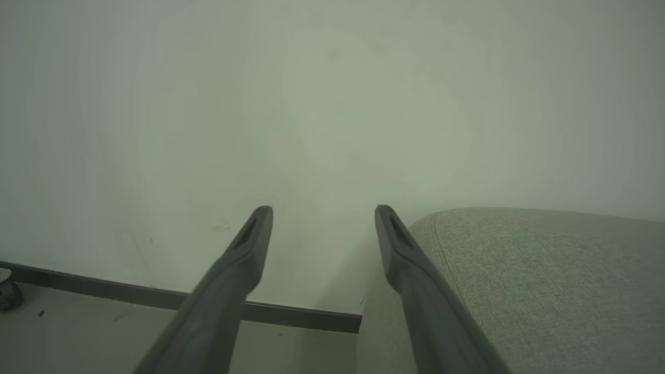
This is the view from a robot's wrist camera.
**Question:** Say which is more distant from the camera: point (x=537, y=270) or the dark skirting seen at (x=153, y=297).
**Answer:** The dark skirting seen at (x=153, y=297).

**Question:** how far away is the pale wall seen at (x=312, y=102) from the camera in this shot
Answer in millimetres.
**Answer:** It's 306 millimetres away.

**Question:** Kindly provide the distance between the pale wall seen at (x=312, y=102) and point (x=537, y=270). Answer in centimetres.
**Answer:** They're about 26.3 centimetres apart.

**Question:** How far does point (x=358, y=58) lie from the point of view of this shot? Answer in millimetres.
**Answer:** Close to 282 millimetres.

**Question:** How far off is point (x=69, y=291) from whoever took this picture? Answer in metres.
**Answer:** Somewhere near 0.491 metres.

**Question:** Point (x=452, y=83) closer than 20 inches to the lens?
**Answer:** Yes

